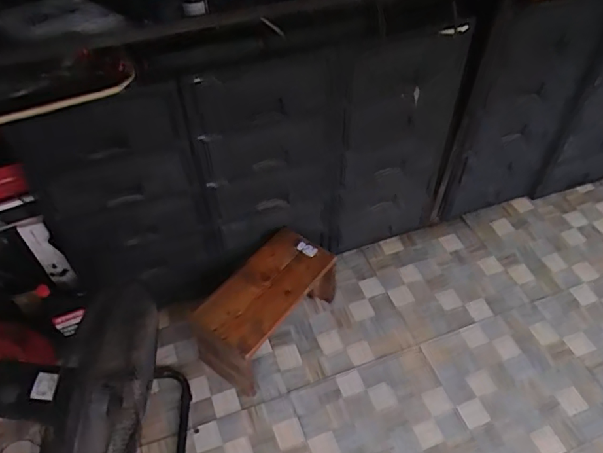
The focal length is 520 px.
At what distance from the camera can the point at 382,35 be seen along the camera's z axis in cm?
111.0

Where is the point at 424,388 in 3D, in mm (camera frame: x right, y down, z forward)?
(325, 426, 1358)

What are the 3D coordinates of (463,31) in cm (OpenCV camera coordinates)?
(37.2, -44.7, 118.5)

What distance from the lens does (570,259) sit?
1.640 meters

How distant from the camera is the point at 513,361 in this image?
1.419m

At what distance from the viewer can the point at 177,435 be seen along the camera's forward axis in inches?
51.28

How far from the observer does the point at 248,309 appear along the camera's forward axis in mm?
1273

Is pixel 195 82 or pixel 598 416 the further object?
pixel 598 416

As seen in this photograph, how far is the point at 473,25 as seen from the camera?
1180 millimetres

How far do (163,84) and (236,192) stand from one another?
0.365m

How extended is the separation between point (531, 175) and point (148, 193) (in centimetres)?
123.4

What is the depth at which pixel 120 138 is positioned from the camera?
1098 millimetres

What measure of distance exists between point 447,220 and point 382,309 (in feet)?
1.371

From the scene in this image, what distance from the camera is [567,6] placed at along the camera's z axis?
125.6cm

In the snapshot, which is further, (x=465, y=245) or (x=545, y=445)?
(x=465, y=245)

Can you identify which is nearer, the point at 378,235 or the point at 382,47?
the point at 382,47

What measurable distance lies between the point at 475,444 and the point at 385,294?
477 mm

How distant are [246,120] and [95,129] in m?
0.320

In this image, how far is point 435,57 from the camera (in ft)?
3.988

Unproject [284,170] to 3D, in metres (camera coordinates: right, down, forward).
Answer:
(-0.045, -0.144, 1.333)

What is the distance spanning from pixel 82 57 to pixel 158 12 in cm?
16.1

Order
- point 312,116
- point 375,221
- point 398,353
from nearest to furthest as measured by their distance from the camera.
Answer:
1. point 312,116
2. point 398,353
3. point 375,221

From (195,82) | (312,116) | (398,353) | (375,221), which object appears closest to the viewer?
(195,82)
